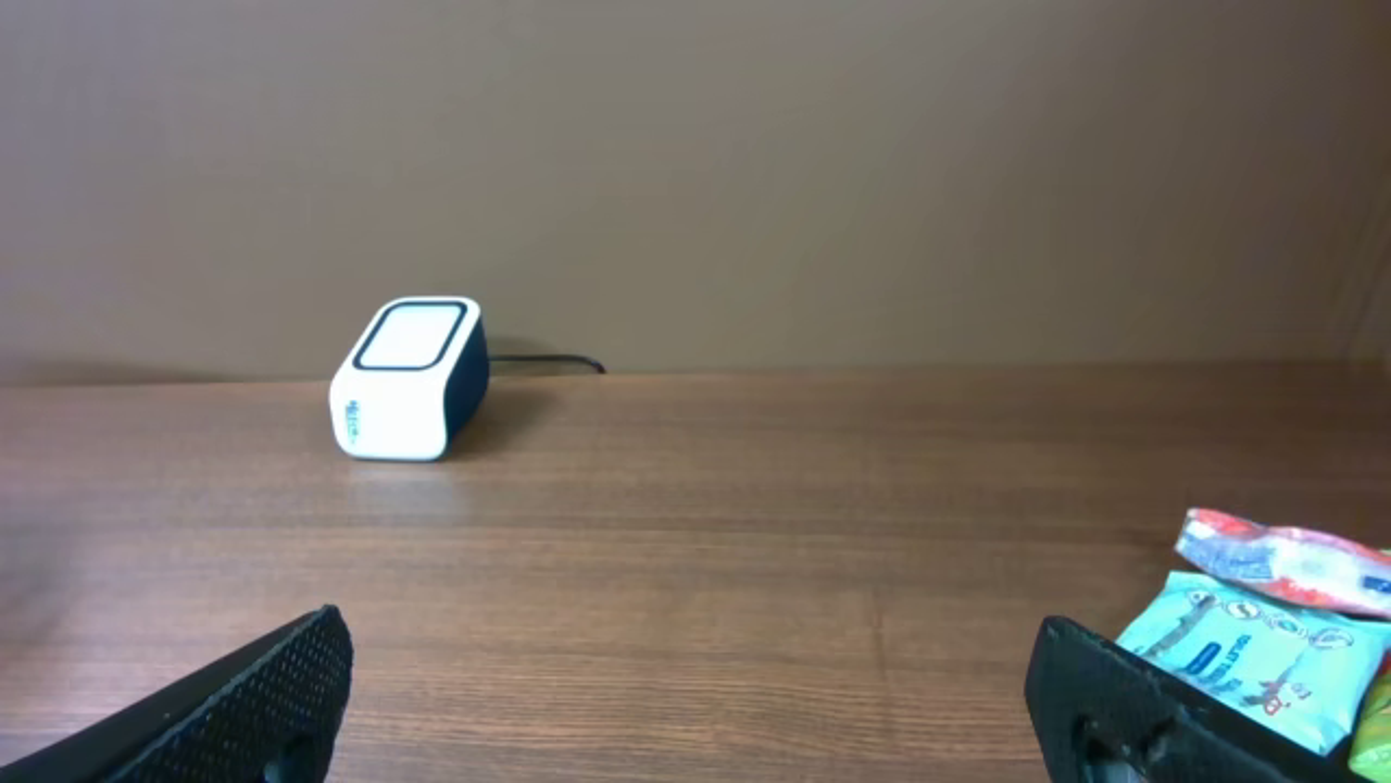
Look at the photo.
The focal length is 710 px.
* **proximity winner the teal packet near (1229,655) vs the scanner near (409,379):** The teal packet.
* **true width of the scanner near (409,379):** 113 mm.
